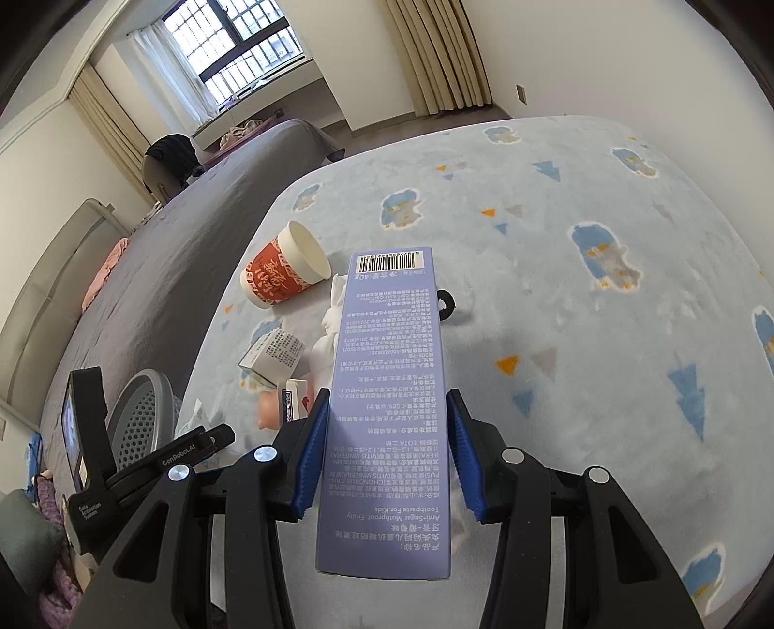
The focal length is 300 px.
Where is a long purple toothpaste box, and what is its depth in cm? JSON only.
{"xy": [382, 525], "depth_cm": 7.9}
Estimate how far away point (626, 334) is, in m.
0.165
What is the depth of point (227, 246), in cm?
70.6
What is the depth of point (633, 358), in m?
0.155
